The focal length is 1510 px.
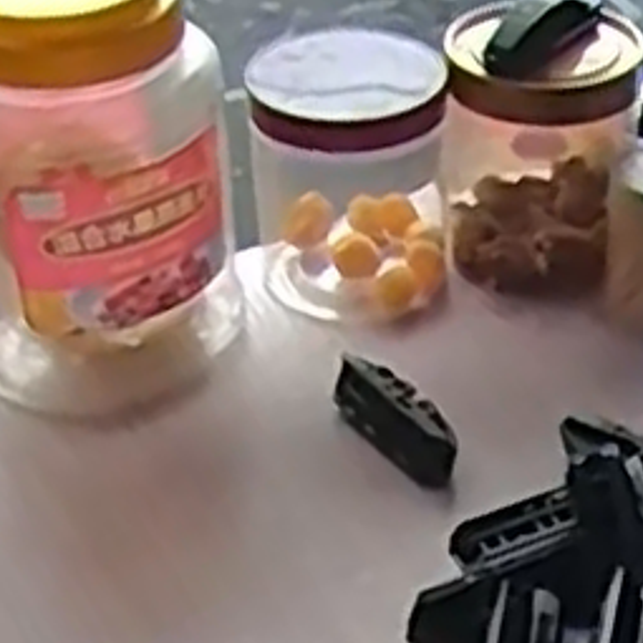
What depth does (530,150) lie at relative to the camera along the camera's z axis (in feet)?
2.39

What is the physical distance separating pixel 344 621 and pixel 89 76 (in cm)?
21.0

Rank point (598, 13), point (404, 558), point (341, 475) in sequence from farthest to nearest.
point (598, 13), point (341, 475), point (404, 558)

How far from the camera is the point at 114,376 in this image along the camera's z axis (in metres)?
0.62

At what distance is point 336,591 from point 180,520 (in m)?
0.07

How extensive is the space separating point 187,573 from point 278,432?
83 millimetres

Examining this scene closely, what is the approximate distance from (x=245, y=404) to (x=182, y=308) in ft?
0.15

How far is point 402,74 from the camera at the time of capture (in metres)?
0.69

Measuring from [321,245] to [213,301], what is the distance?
3.45 inches

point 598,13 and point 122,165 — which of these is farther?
point 598,13

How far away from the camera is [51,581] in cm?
54.9

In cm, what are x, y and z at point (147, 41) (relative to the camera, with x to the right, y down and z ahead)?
(-6.1, -9.9, 54.7)

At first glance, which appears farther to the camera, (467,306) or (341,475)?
(467,306)

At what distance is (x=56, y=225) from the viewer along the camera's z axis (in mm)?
560

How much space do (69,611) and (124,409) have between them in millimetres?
99

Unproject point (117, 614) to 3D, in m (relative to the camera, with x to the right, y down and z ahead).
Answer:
(-0.072, 0.103, 0.539)

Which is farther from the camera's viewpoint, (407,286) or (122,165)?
(407,286)

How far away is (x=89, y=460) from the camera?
0.59 metres

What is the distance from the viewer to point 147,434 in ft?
1.96

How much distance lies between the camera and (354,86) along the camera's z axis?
674 mm

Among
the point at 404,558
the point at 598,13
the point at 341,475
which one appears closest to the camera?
the point at 404,558

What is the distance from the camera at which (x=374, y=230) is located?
27.72 inches

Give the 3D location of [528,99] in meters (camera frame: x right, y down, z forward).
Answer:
(0.086, -0.093, 0.628)
